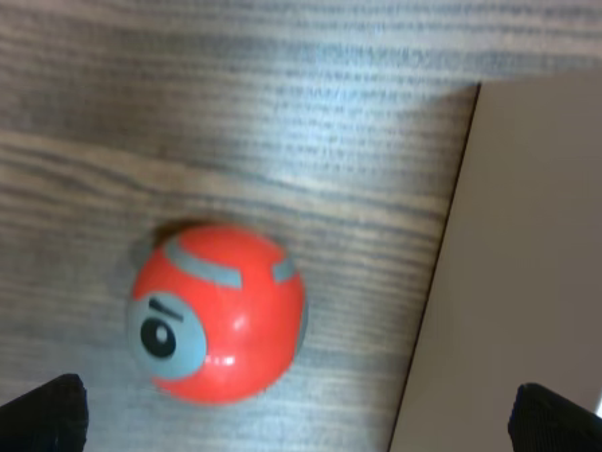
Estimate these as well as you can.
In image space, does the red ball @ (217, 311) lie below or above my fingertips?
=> In the picture, the red ball @ (217, 311) is above the fingertips.
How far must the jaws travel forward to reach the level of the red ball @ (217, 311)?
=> The red ball @ (217, 311) is 2.9 cm ahead.
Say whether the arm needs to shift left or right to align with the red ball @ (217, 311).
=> Confirmed: left.
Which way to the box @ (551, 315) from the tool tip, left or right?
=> Should be right.
